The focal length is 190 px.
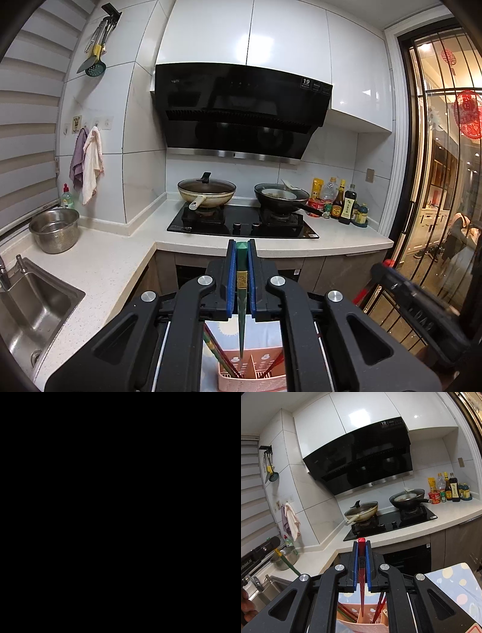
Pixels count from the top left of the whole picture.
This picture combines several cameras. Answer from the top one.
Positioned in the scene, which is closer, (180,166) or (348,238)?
(348,238)

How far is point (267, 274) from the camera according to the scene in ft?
0.278

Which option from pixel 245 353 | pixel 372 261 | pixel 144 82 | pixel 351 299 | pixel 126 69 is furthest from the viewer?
pixel 351 299

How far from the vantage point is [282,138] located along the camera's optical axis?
1.068 metres

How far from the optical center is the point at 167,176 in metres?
1.220

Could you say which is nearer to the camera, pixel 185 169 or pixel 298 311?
pixel 298 311

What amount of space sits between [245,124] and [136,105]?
1.977 ft

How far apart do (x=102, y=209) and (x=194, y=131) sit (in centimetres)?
66.7

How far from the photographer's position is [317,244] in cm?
81.6

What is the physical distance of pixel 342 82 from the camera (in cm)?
75.9

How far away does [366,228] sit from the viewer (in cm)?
103.1

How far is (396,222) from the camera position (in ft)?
2.783

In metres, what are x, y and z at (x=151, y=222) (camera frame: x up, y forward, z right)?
(-0.133, 0.865, -0.461)

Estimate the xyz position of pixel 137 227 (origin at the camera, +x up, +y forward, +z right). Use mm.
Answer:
(-151, 774, -493)

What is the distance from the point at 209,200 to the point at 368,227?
1.072 metres

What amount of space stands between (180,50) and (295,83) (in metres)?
0.589

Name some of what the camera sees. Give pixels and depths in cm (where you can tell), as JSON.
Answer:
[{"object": "sink", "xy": [30, 304]}, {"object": "green chopstick", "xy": [241, 289]}, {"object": "pink utensil basket", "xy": [251, 377]}, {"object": "glass door", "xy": [443, 181]}, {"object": "white L-shaped counter", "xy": [114, 253], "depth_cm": 55.2}, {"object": "steel pot", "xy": [56, 229]}]

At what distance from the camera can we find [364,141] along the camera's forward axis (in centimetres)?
116.3
